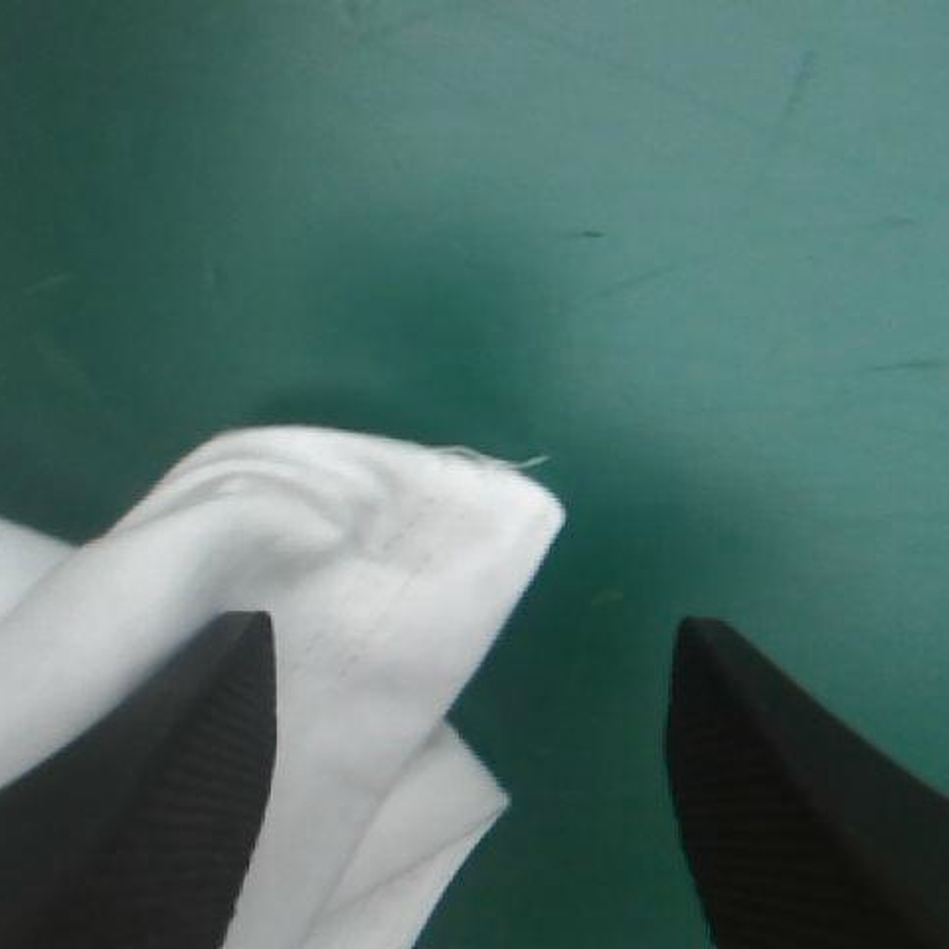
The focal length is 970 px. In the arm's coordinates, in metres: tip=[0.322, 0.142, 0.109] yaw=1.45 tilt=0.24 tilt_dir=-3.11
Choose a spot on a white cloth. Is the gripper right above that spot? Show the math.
White cloth: pixel (366, 809)
Where the gripper would land: (475, 647)
Gap right in the picture ≈ -0.014 m
Gap up in the picture ≈ -0.023 m
Picture right, in the arm's axes = (cos(yaw), sin(yaw)) = (cos(1.45), sin(1.45)) = (0.121, 0.993)
Picture up, in the arm's axes = (-sin(yaw), cos(yaw)) = (-0.993, 0.121)
Move = gap right × picture right + gap up × picture up = -0.014 × (0.121, 0.993) + (-0.023) × (-0.993, 0.121) = (0.021, -0.017) m
Goal = tip + move = (0.322, 0.142) + (0.021, -0.017) = (0.343, 0.125) m
Length of the move = √(0.021² + (-0.017)²) = 0.027 m
Lined up (within 0.02 m)? 0.027 ≥ 0.02, so no
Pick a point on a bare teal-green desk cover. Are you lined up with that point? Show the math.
Bare teal-green desk cover: pixel (744, 258)
Where the gripper would land: (475, 647)
Gap right in the picture ≈ 0.037 m
Gap up in the picture ≈ 0.055 m
Picture right, in the arm's axes = (cos(yaw), sin(yaw)) = (cos(1.45), sin(1.45)) = (0.121, 0.993)
Picture up, in the arm's axes = (-sin(yaw), cos(yaw)) = (-0.993, 0.121)
Move = gap right × picture right + gap up × picture up = 0.037 × (0.121, 0.993) + 0.055 × (-0.993, 0.121) = (-0.050, 0.043) m
Goal = tip + move = (0.322, 0.142) + (-0.050, 0.043) = (0.272, 0.185) m
Length of the move = √((-0.050)² + 0.043²) = 0.066 m
Lined up (within 0.02 m)? 0.066 ≥ 0.02, so no
